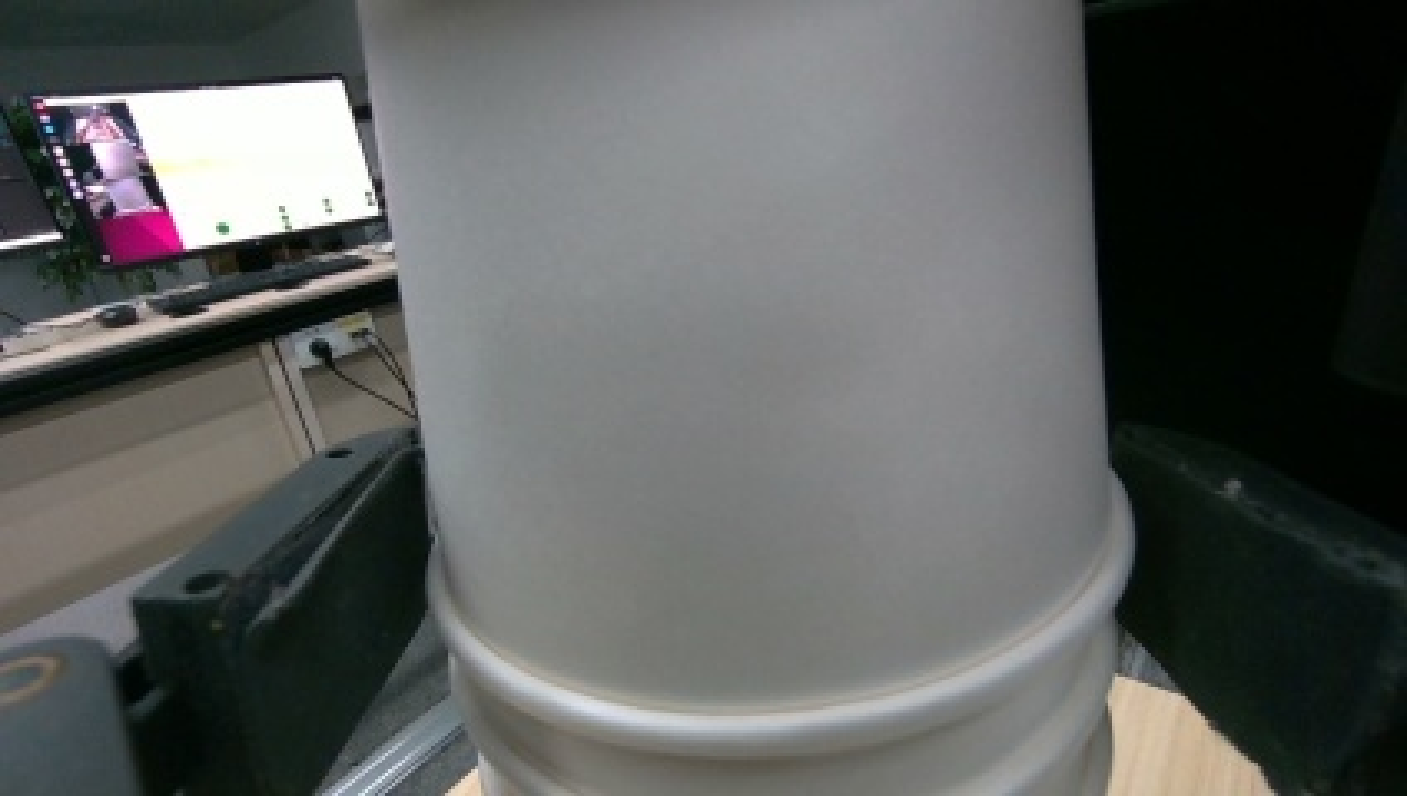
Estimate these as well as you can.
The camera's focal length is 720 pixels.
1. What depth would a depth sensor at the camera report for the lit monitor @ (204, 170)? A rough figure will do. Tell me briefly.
Estimated at 1.5 m.
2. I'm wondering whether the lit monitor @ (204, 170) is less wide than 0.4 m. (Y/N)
Y
